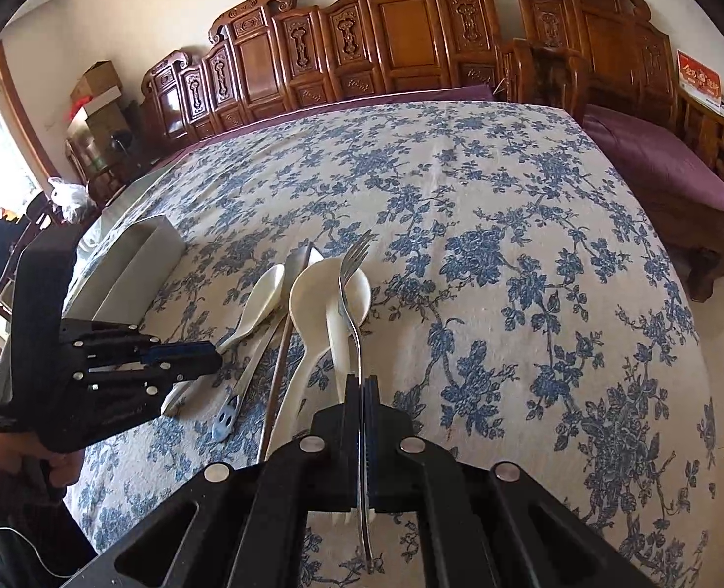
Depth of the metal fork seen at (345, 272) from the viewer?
0.208 m
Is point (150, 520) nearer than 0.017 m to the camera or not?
no
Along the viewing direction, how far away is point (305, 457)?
0.071 m
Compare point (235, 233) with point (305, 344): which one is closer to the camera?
point (305, 344)
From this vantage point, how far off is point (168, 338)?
0.246 m
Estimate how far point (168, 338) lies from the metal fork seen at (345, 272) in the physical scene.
0.186 m
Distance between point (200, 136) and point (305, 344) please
1.781 m
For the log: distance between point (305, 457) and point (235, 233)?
0.315 m
